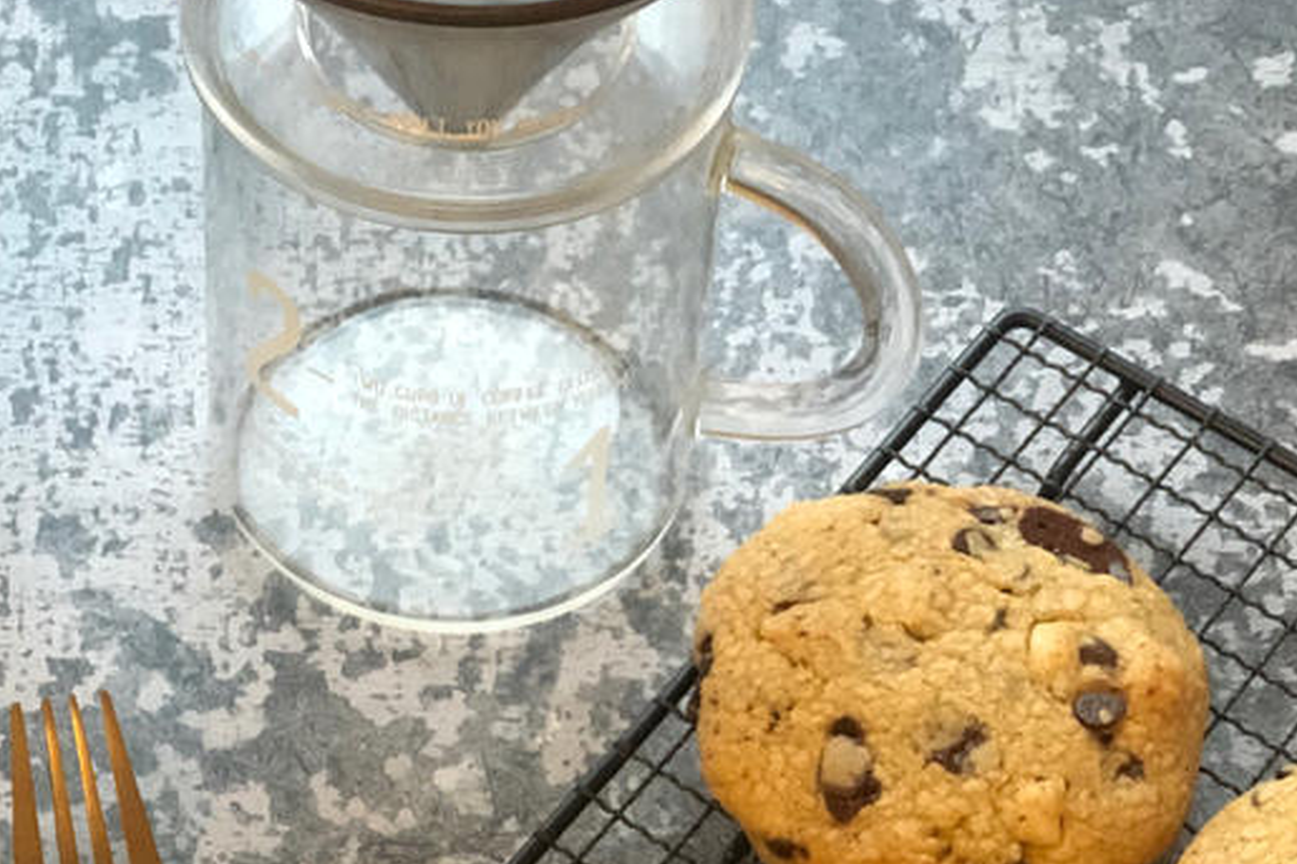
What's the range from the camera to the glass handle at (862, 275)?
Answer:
72.6 centimetres
